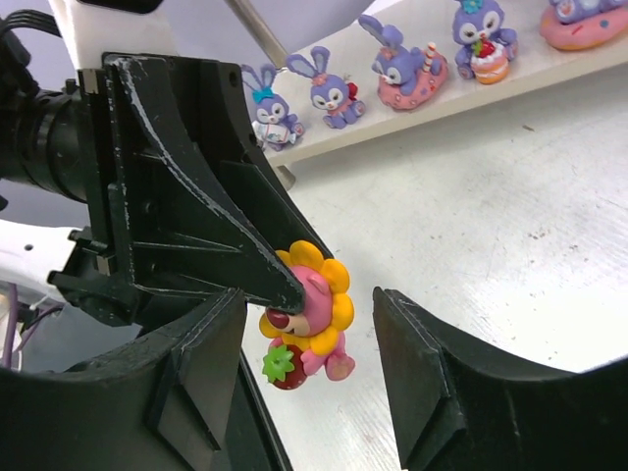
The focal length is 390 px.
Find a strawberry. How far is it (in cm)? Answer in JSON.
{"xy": [282, 368], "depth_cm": 18.0}
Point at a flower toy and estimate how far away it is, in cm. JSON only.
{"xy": [308, 339], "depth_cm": 18.2}
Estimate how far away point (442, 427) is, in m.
0.07
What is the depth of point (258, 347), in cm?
38.9
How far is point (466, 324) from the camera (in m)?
0.29
